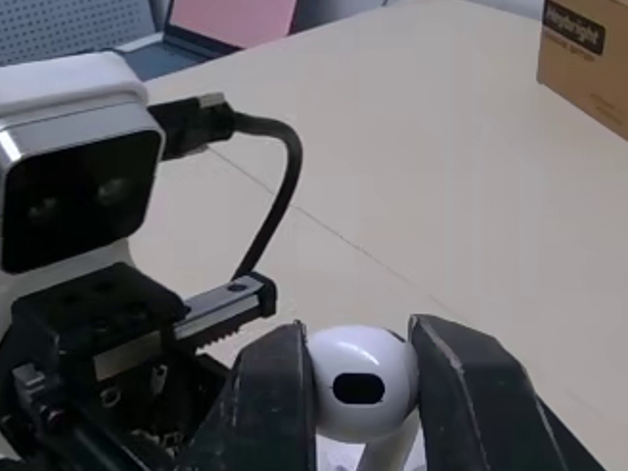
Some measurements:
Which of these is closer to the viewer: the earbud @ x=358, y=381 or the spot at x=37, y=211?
the earbud @ x=358, y=381
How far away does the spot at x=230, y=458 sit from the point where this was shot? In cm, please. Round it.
7 cm
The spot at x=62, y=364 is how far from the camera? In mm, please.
169 mm
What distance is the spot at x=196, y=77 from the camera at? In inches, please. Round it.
29 in
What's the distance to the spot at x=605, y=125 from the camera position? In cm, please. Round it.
57 cm
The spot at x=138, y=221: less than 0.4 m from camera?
yes
